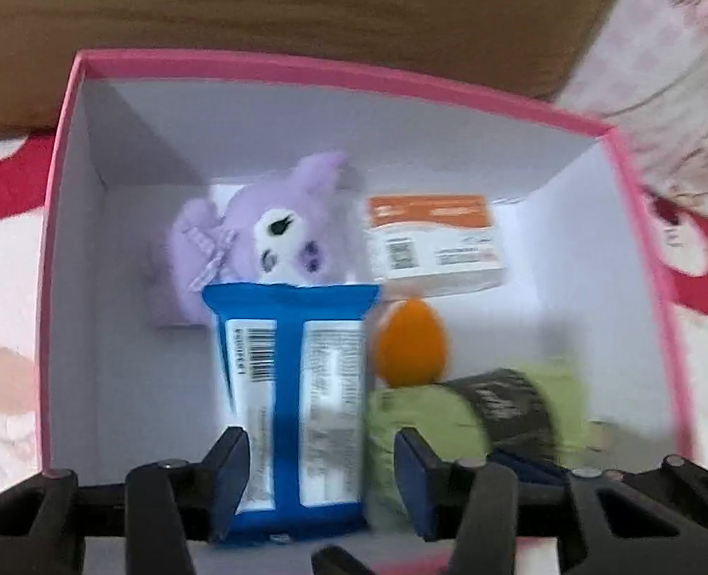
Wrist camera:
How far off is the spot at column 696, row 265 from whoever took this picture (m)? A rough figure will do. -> 0.43
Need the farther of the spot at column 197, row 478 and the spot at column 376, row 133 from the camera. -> spot at column 376, row 133
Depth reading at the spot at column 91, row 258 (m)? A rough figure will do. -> 0.24
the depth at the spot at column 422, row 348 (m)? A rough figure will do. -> 0.28
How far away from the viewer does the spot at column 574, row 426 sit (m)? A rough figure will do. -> 0.24
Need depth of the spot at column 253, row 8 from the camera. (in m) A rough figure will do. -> 0.23
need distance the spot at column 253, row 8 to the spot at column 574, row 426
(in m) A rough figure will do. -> 0.26
